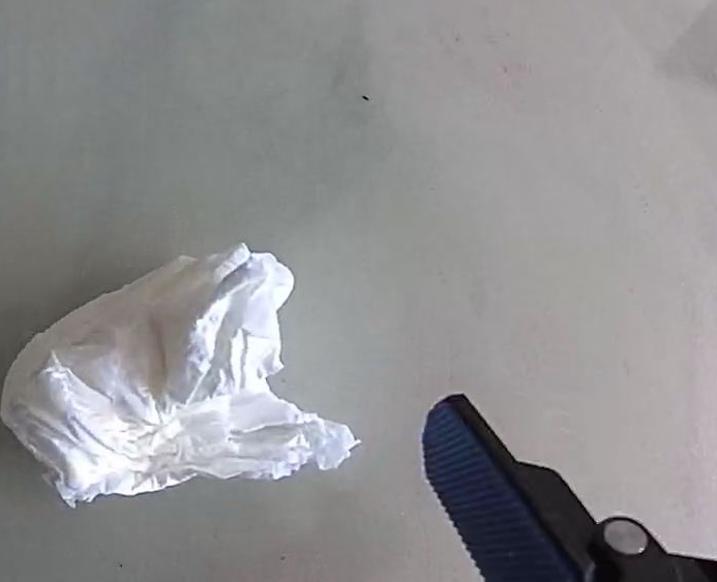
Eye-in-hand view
Input: Measure the spot at pixel (108, 481) to the spot at pixel (633, 17), straight line. [cm]
Output: 27.7 cm.
Input: how much behind the spot at pixel (108, 481) is the spot at pixel (69, 69)
[cm]
Output: 5.2 cm.
Input: Could you estimate how far the spot at pixel (290, 176) is from the camera (cm)?
Output: 19.2 cm.
Input: Depth of the spot at pixel (633, 17) from the viewer (cm)?
Output: 25.4 cm.
Input: The spot at pixel (262, 499) is how far from the camera (cm)?
Output: 16.2 cm.
Input: depth of the spot at pixel (366, 164)
[cm]
Output: 19.8 cm.
Input: Based on this photo, what's the distance between the spot at pixel (60, 319) and the spot at pixel (366, 164) (cm)?
Output: 10.4 cm.
Input: The spot at pixel (60, 319) is how far from the camera (cm)?
Output: 16.3 cm.
